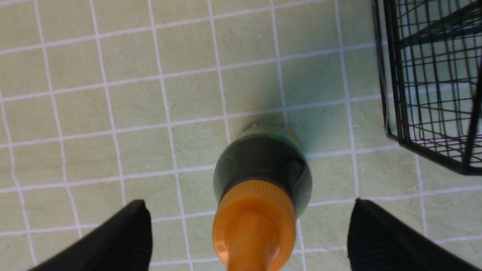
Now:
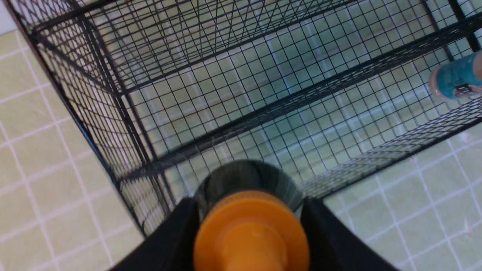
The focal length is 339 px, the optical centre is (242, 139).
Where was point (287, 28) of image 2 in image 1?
out of view
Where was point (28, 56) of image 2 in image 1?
out of view
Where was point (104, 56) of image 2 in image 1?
out of view
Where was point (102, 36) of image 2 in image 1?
out of view
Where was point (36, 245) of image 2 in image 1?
[205, 99]
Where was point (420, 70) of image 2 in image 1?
out of view
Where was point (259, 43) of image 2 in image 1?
out of view
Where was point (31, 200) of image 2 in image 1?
[212, 40]
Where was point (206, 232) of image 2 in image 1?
moved
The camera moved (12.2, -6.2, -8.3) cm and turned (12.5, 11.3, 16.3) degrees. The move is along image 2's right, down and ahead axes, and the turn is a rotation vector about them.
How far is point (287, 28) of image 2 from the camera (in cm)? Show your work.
In image 1: out of view, so can't triangulate
Estimated depth ≈ 37.2 cm
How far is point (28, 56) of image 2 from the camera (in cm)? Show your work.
In image 1: out of view, so can't triangulate
Estimated depth ≈ 34.5 cm
